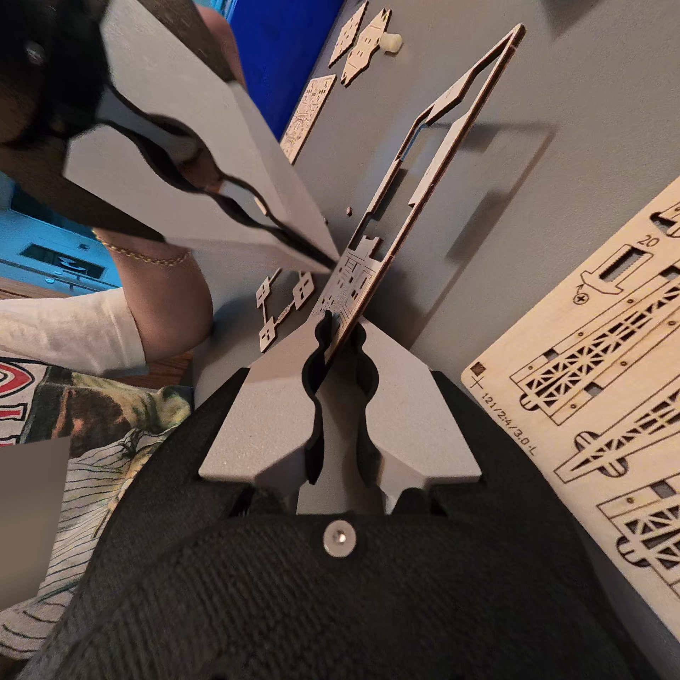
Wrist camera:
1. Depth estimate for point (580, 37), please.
11.4 cm.
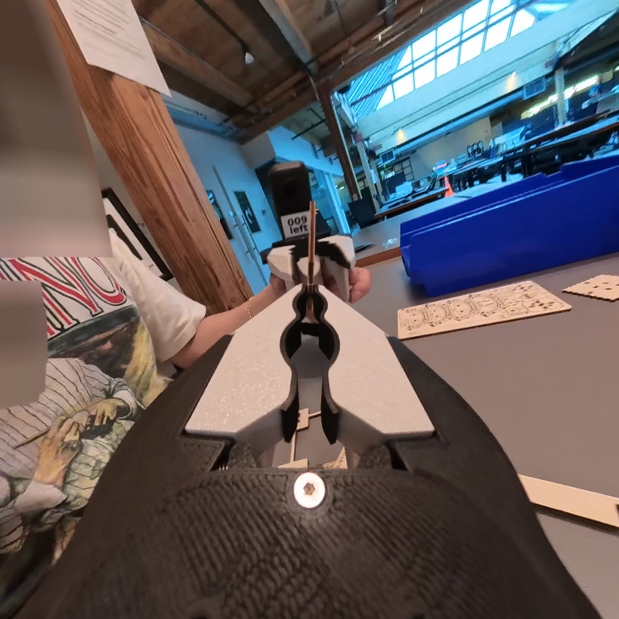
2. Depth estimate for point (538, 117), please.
488.2 cm.
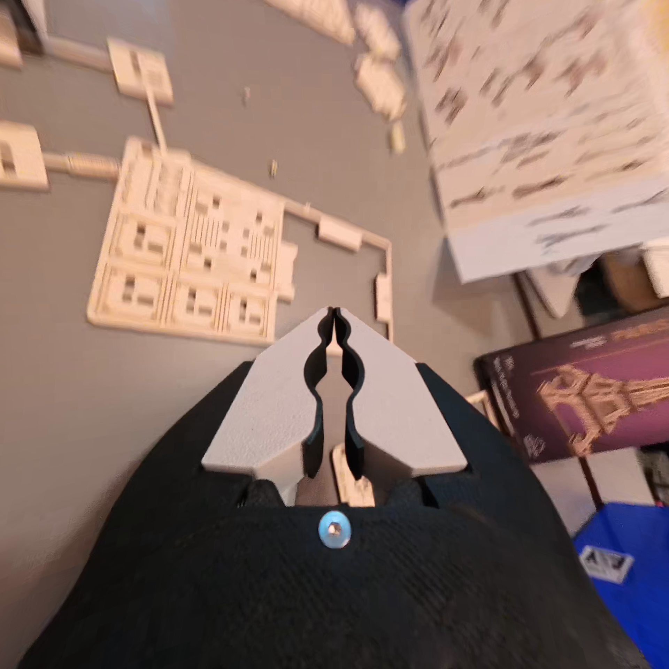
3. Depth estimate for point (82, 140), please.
13.0 cm.
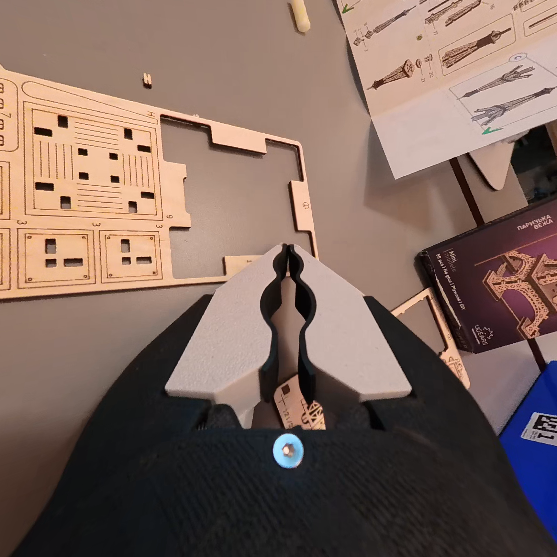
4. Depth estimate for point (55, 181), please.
11.0 cm.
